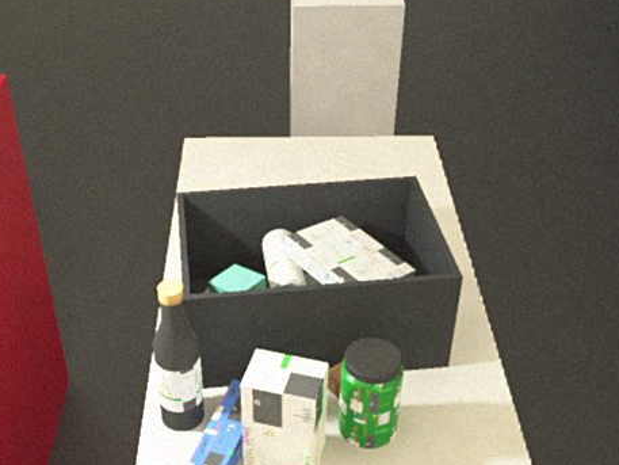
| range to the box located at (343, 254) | 1.31 meters |
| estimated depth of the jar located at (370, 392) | 1.10 meters |
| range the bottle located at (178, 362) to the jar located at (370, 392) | 0.25 meters |
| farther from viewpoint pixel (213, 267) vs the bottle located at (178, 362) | pixel (213, 267) |
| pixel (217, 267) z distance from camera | 1.45 meters |
